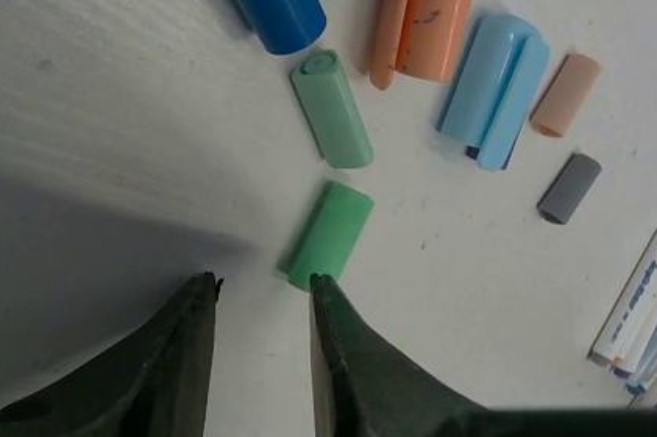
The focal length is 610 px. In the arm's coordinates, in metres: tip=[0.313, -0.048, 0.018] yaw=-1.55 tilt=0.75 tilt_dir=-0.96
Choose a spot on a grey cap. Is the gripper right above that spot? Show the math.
Grey cap: pixel (581, 170)
Where the gripper would land: (241, 261)
Error right in the picture ≈ 0.165 m
Error up in the picture ≈ -0.018 m (measured in the arm's xy plane; from this camera angle, the point appears above the landing spot)
Picture right, in the arm's axes = (cos(yaw), sin(yaw)) = (cos(-1.55), sin(-1.55)) = (0.021, -1.000)
Picture up, in the arm's axes = (-sin(yaw), cos(yaw)) = (1.000, 0.021)
Move = error right × picture right + error up × picture up = 0.165 × (0.021, -1.000) + (-0.018) × (1.000, 0.021) = (-0.015, -0.165) m
Target = tip + move = (0.313, -0.048) + (-0.015, -0.165) = (0.298, -0.213) m
Length of the move = √((-0.015)² + (-0.165)²) = 0.166 m
Lined up (within 0.02 m)? 0.166 ≥ 0.02, so no
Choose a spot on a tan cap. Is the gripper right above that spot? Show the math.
Tan cap: pixel (578, 74)
Where the gripper would land: (241, 261)
Error right in the picture ≈ 0.144 m
Error up in the picture ≈ 0.027 m
Picture right, in the arm's axes = (cos(yaw), sin(yaw)) = (cos(-1.55), sin(-1.55)) = (0.021, -1.000)
Picture up, in the arm's axes = (-sin(yaw), cos(yaw)) = (1.000, 0.021)
Move = error right × picture right + error up × picture up = 0.144 × (0.021, -1.000) + 0.027 × (1.000, 0.021) = (0.030, -0.143) m
Target = tip + move = (0.313, -0.048) + (0.030, -0.143) = (0.343, -0.191) m
Length of the move = √(0.030² + (-0.143)²) = 0.146 m
Lined up (within 0.02 m)? 0.146 ≥ 0.02, so no
